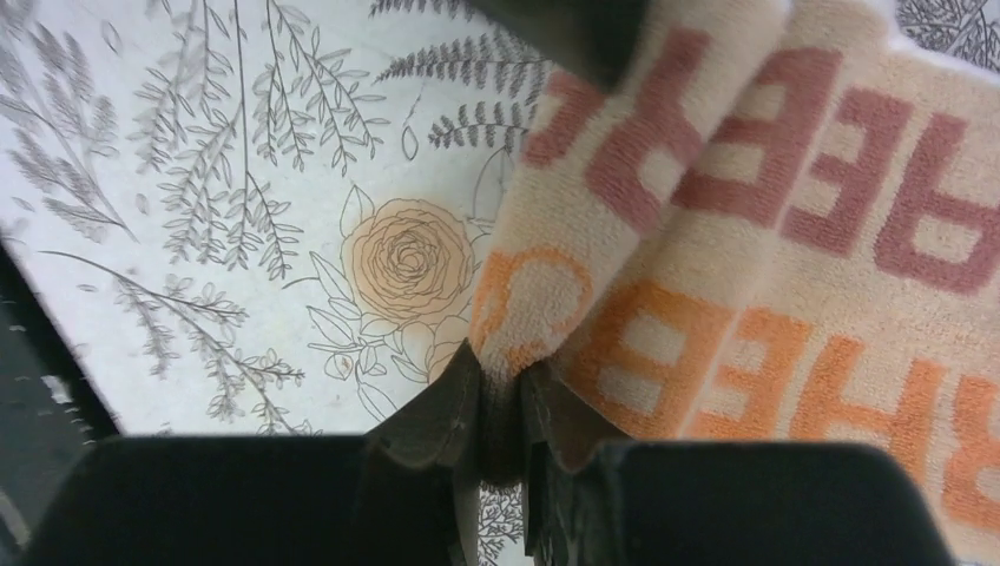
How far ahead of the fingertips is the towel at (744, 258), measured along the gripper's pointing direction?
Approximately 0.017m.
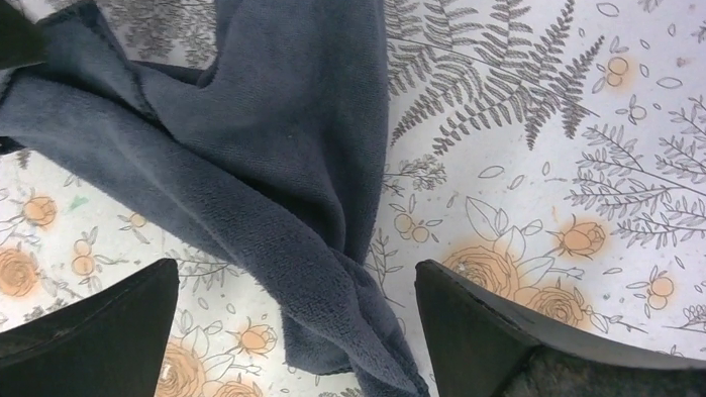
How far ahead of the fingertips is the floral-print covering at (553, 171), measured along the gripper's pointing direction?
Approximately 0.072m.
